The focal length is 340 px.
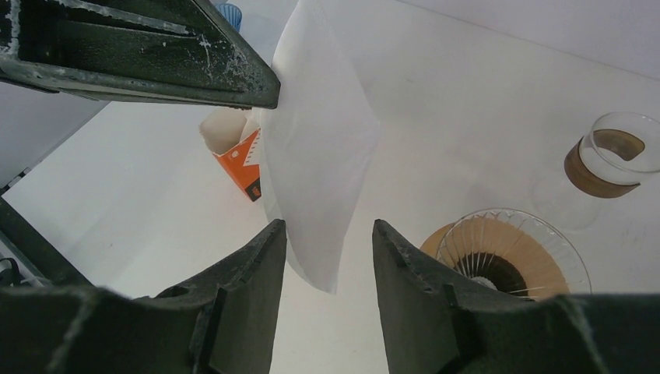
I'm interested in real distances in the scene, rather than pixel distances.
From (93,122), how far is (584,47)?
2.732 ft

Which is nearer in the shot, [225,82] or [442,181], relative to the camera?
[225,82]

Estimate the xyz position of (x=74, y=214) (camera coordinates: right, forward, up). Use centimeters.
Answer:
(-39.4, 50.5, -4.2)

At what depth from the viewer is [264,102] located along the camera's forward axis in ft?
0.417

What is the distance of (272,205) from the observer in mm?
151

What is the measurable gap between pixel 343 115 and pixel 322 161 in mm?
23

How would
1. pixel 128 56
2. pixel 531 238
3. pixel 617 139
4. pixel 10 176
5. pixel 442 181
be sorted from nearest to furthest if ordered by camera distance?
pixel 128 56 → pixel 531 238 → pixel 617 139 → pixel 442 181 → pixel 10 176

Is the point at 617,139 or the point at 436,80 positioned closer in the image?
the point at 617,139

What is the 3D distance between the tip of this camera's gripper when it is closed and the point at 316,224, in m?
0.017

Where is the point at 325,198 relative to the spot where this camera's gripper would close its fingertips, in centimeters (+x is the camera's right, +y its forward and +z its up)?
(-0.2, 1.2, 1.2)

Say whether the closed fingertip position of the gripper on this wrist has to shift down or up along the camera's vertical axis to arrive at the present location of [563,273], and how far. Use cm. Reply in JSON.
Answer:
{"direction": "down", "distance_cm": 4.8}

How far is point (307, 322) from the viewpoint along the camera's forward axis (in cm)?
39.9

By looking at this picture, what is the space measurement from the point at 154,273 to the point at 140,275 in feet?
0.063

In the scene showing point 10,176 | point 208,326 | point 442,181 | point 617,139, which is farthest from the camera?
point 10,176

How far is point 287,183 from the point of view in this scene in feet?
0.490

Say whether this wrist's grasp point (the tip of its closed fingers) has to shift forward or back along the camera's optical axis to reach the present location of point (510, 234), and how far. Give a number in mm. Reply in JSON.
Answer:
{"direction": "forward", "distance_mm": 127}

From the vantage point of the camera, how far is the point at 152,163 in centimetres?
53.6

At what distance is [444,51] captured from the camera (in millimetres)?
581

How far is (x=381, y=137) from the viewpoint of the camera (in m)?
0.511

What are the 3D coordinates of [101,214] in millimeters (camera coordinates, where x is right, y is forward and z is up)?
(-348, 500, -41)

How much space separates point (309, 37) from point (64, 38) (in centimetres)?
8.2

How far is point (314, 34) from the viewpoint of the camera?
131mm

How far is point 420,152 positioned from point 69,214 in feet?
1.767

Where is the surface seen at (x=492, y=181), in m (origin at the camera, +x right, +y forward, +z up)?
(0.218, 0.457, 0.007)

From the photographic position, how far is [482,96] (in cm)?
52.7

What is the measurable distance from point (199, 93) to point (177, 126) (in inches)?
19.68

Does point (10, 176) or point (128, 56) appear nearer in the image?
point (128, 56)
